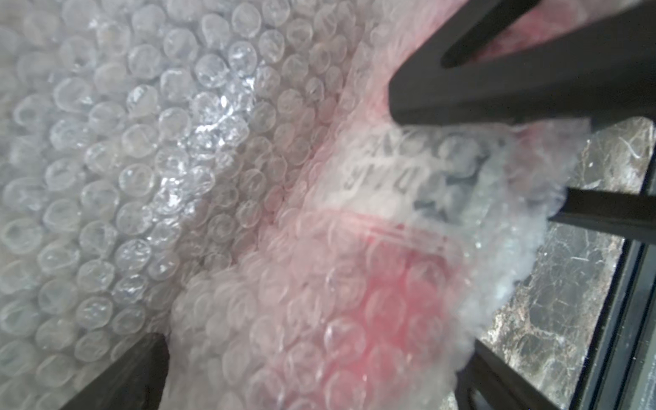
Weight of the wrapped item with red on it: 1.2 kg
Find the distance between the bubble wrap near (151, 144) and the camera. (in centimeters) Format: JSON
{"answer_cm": 8.7}
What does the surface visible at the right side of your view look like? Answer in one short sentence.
It is a mottled, grey-brown surface with pale, vein-like markings.
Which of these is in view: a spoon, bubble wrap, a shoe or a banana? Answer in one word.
Wrap
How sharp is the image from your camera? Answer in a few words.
Somewhat soft and blurry.
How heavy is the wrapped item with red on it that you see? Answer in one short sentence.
The wrapped item weighs 1.2 kg.
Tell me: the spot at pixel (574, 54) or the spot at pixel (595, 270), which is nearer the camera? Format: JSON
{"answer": "spot at pixel (574, 54)"}
